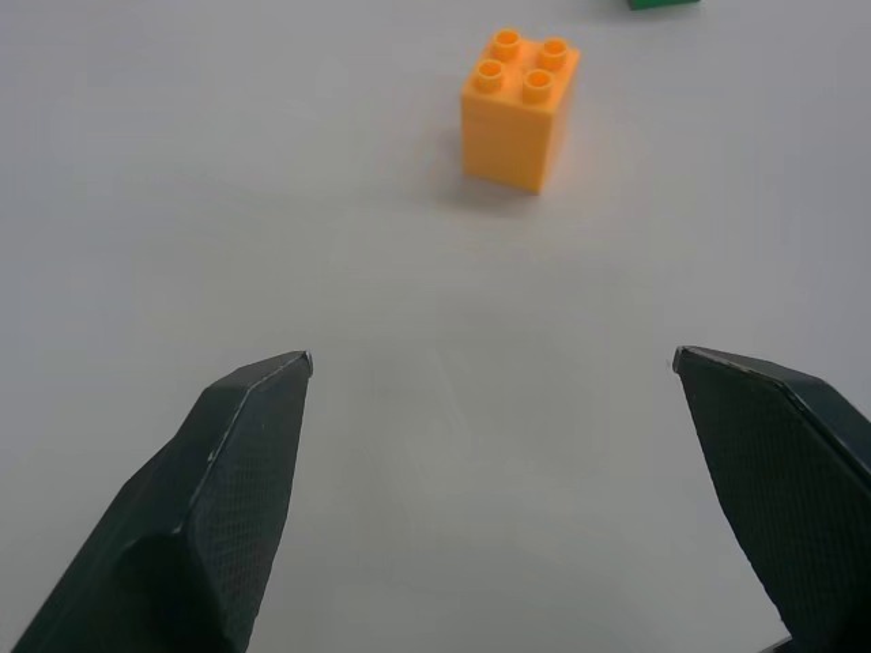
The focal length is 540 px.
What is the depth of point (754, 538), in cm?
7.5
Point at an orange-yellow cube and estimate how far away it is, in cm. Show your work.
Position in the image: (517, 112)
Endpoints: (494, 181), (530, 39)
Span in pixels = √((530 - 494)² + (181 - 39)²) = 146 px
Real span ≈ 4.6 cm
Depth = focal length × real span / span in pixels = 540 × 4.6 / 146 = 17.0 cm
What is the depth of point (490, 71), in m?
0.167
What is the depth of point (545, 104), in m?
0.161
